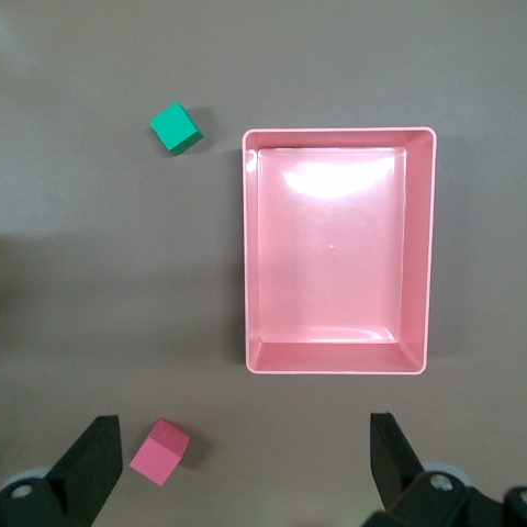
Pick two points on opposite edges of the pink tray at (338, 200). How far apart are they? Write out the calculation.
Physical size ≈ 32.8 cm
Edge pixels: (339, 130), (339, 372)
Apparent size = 372 − 130 = 242 px
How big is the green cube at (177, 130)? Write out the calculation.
Physical size ≈ 5.7 cm
Edge pixels: (163, 111), (188, 146)
Apparent size = √((188 − 163)² + (146 − 111)²) = 43 px
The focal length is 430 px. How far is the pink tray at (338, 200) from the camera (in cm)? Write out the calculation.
Depth = focal length × physical size ÷ apparent size = 430 × 32.8 ÷ 242 = 58.3 cm
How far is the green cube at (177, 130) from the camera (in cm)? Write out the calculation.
Depth = focal length × physical size ÷ apparent size = 430 × 5.7 ÷ 43 = 57.0 cm
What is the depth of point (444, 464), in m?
0.692
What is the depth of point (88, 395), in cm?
71.0
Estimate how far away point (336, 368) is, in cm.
58.9
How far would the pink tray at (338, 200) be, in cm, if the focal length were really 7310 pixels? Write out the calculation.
Depth = focal length × physical size ÷ apparent size = 7310 × 32.8 ÷ 242 = 990.8 cm
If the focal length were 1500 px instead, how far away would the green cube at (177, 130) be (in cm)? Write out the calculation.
Depth = focal length × physical size ÷ apparent size = 1500 × 5.7 ÷ 43 = 198.8 cm
